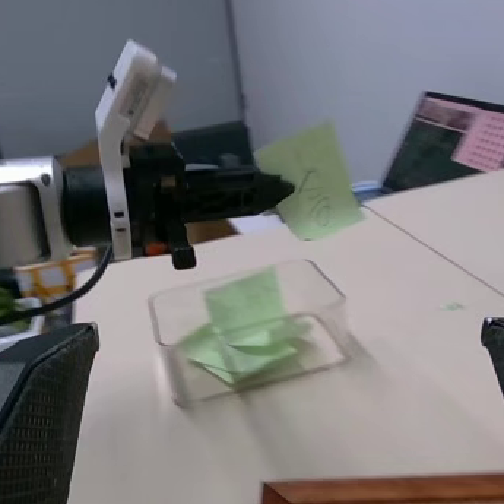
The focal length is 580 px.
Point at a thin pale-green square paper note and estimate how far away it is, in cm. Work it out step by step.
Location: (313, 200)
Opposite edges: (291, 135), (331, 234)
Size in the image = sqrt((331 - 291)**2 + (234 - 135)**2) = 107 px
True size ~ 6.9 cm
Distance = focal length * true size / size in the image = 580 * 6.9 / 107 = 37.4 cm
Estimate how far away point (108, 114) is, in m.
0.286
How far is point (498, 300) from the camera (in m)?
0.511
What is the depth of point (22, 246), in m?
0.316
